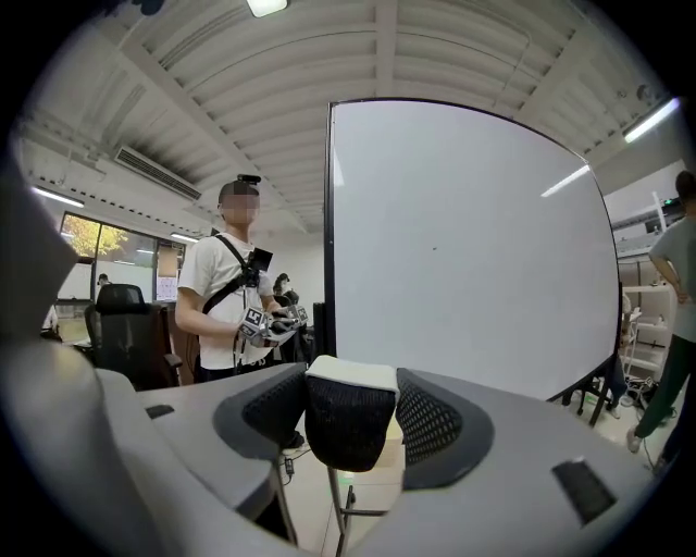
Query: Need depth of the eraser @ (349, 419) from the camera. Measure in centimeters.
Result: The depth is 8.2 centimeters.
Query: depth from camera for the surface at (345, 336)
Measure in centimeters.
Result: The surface at (345, 336) sits about 31.0 centimeters away.
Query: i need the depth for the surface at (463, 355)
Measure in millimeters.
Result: Around 276 millimeters.
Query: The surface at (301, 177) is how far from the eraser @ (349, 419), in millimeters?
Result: 2697 millimeters
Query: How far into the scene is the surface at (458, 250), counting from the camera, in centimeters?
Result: 28.9 centimeters or so.
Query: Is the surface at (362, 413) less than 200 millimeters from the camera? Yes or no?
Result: yes
